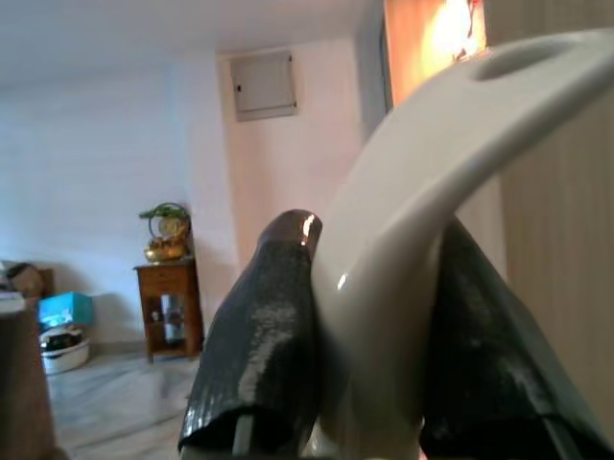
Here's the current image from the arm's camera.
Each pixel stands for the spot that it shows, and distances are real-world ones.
The straight-line distance between pixel (497, 237) and pixel (500, 29) is 53.9 cm.
The estimated depth of pixel (537, 195) from the camera is 75.6 cm.
Given pixel (497, 237) and pixel (320, 294), the farther one from the lens is pixel (497, 237).
